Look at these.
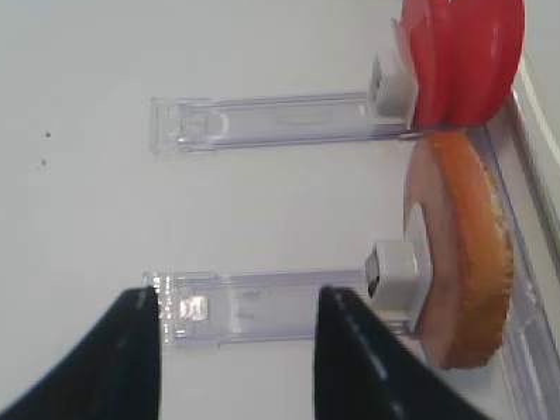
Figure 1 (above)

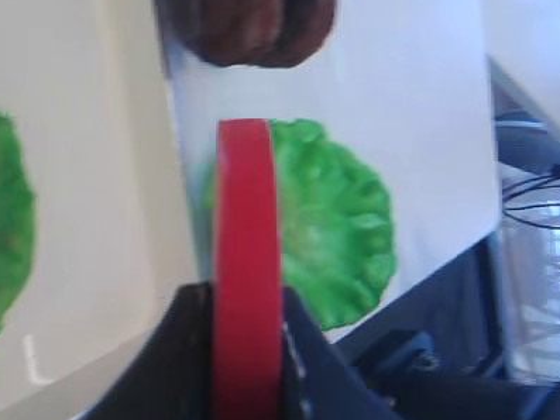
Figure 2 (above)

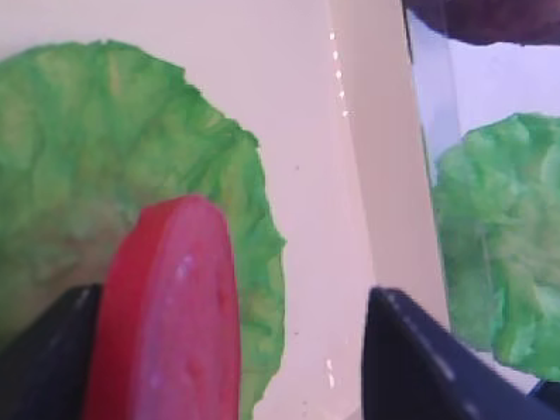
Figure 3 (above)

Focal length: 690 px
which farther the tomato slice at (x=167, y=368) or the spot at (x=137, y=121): The spot at (x=137, y=121).
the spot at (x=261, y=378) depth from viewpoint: 19 cm.
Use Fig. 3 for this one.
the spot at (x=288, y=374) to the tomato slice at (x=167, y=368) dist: 13 cm.
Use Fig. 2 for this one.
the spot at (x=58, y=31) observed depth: 30 cm.
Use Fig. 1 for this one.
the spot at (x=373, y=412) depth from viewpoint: 8 cm.
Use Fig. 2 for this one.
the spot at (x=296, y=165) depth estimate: 36 cm.
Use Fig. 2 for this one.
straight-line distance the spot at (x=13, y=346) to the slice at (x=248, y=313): 23 cm.
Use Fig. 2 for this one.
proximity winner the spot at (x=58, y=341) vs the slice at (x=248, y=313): The slice at (x=248, y=313).
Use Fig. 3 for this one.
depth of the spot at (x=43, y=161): 14 cm.
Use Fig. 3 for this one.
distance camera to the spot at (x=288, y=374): 23 cm.
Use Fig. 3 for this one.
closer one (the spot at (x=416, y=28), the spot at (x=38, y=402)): The spot at (x=38, y=402).
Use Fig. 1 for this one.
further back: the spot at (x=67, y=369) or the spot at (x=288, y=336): The spot at (x=288, y=336).
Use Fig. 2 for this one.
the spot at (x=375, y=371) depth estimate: 52 cm.
